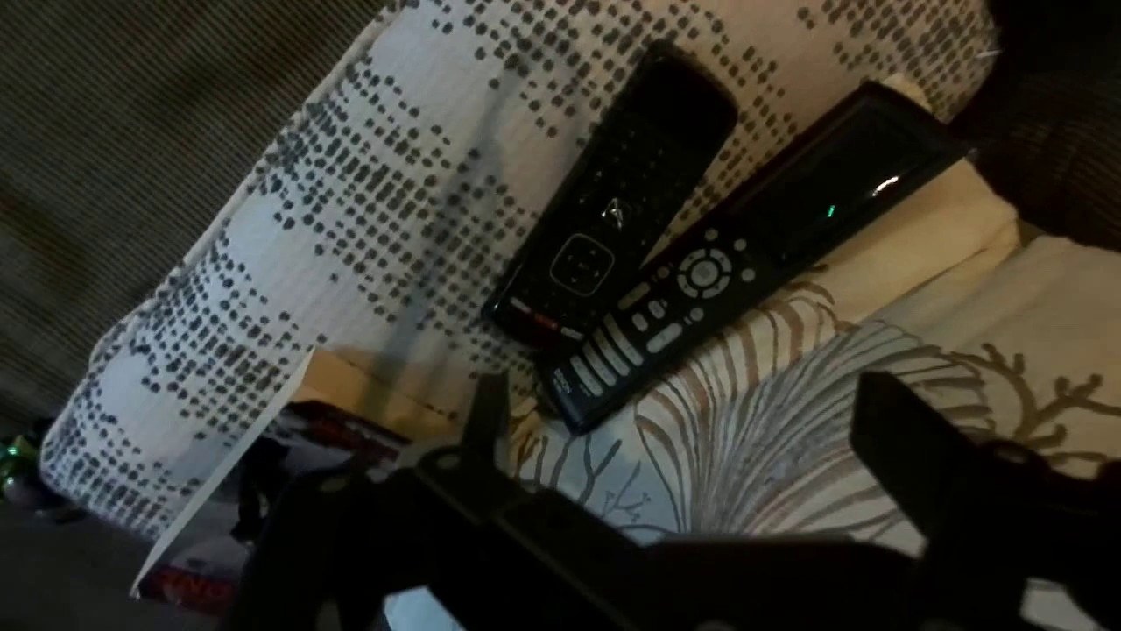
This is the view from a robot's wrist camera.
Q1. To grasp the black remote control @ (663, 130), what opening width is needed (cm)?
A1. 5.2 centimetres.

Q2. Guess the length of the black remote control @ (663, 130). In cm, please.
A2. 15.2 centimetres.

